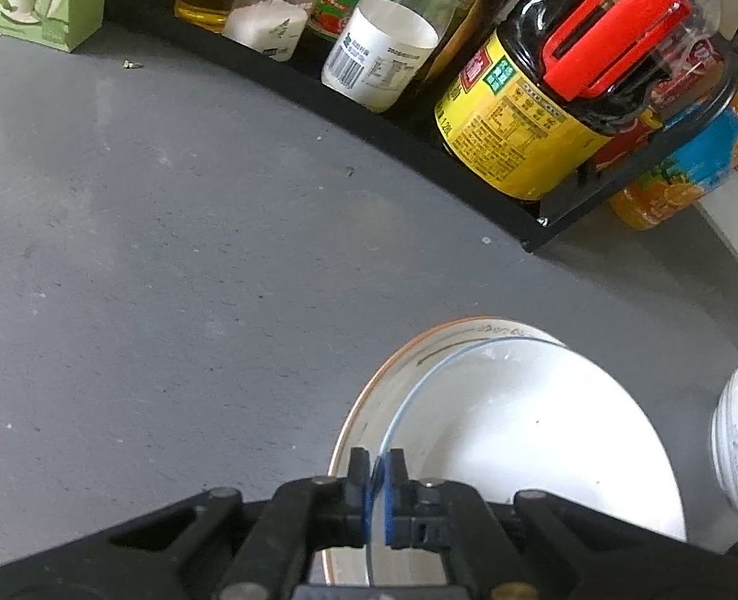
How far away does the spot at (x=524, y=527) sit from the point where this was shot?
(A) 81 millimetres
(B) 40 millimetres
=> A
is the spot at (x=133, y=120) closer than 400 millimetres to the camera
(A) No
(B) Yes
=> B
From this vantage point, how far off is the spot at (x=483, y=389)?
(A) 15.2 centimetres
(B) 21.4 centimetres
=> B
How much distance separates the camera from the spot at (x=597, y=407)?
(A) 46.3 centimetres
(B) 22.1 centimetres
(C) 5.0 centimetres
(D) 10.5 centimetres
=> B
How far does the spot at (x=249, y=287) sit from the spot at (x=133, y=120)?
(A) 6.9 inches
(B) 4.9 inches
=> B
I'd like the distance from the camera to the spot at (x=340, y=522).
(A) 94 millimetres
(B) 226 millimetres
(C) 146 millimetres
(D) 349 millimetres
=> A
